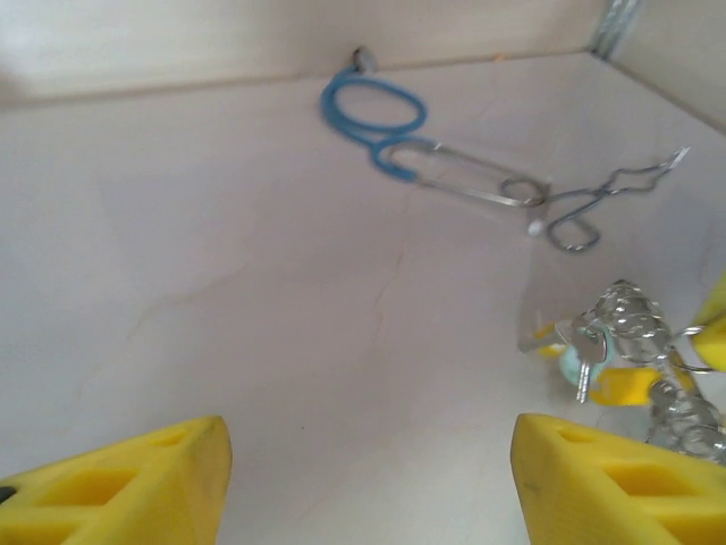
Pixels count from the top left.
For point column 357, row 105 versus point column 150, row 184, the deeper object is point column 357, row 105.
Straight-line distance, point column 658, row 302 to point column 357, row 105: 364 mm.
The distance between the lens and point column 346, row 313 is 317 mm.
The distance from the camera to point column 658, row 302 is 358 mm.
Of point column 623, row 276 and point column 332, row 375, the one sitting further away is point column 623, row 276.
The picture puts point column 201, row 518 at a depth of 80 mm.
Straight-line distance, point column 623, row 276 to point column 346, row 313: 239 mm.
